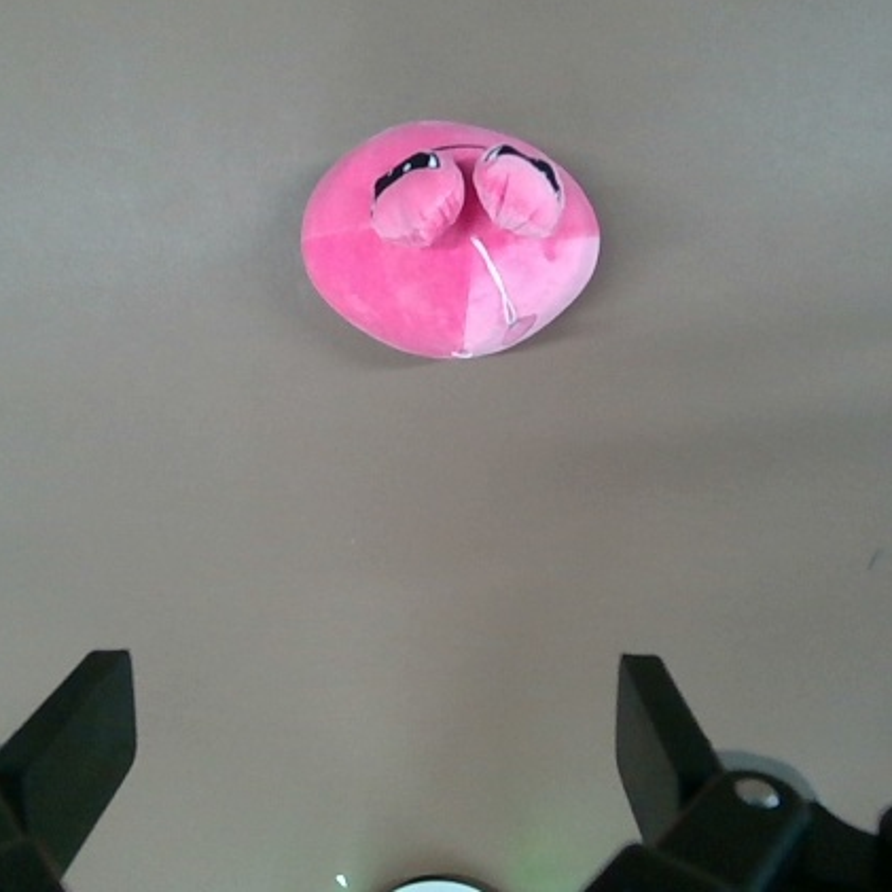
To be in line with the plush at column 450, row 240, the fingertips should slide 2.4 cm to the right.
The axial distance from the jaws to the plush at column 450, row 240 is 32.2 cm.
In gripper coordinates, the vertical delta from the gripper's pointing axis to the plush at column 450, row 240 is 12.2 cm up.
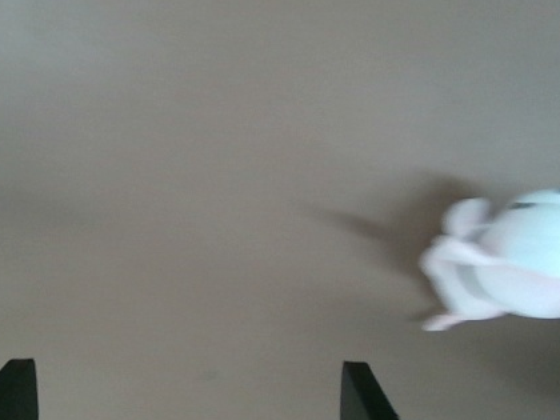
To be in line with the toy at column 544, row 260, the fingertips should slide 25.8 cm to the right.
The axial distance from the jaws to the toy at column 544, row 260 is 22.9 cm.
